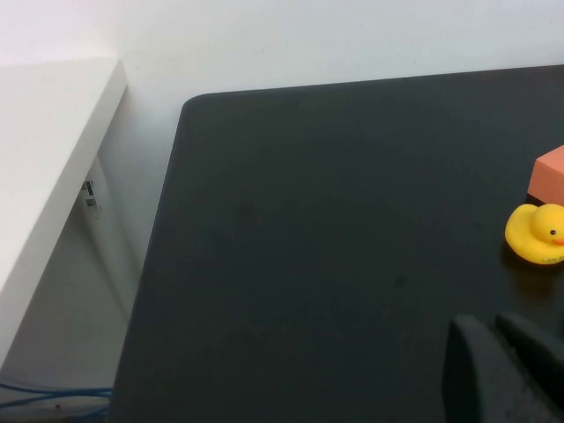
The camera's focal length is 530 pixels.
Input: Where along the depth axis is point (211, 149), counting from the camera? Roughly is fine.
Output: 59 centimetres.
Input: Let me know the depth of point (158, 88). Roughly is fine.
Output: 70 centimetres.
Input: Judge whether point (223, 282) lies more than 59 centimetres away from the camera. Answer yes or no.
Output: No.
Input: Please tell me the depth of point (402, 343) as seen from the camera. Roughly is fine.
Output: 38 centimetres.
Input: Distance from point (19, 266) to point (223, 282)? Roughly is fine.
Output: 15 centimetres.
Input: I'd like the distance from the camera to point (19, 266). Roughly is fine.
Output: 40 centimetres.
